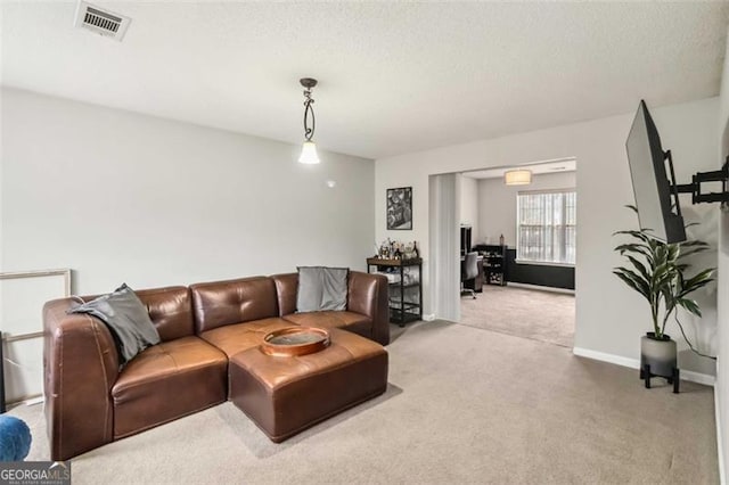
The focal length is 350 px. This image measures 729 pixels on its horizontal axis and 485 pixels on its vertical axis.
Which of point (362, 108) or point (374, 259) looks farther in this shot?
point (374, 259)

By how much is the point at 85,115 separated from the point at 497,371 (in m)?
4.35

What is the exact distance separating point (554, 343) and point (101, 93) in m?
5.13

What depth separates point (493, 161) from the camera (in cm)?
425

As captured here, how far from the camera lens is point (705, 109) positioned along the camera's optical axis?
294 cm

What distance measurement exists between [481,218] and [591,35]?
22.6 ft

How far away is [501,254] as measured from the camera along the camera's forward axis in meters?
8.11

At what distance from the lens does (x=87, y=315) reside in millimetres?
2246

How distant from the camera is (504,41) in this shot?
2.04m

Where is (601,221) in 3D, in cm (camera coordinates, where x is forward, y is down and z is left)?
(350, -21, -239)

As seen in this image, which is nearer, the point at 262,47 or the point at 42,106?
the point at 262,47

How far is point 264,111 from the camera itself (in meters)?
3.23

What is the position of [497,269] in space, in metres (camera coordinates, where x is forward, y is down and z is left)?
(8.19, 0.63, -3.13)

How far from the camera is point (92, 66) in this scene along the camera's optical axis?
237 cm

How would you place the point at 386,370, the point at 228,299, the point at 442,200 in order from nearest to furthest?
the point at 386,370, the point at 228,299, the point at 442,200

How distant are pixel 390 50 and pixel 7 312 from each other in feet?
11.4

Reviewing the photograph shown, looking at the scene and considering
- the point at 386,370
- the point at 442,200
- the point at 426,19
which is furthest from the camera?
the point at 442,200

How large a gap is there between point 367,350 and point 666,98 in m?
3.29

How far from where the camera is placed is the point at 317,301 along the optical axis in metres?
3.91

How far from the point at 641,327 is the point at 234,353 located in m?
3.71

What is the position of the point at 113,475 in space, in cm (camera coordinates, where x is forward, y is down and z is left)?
(192, 129, 139)

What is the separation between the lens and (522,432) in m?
2.29
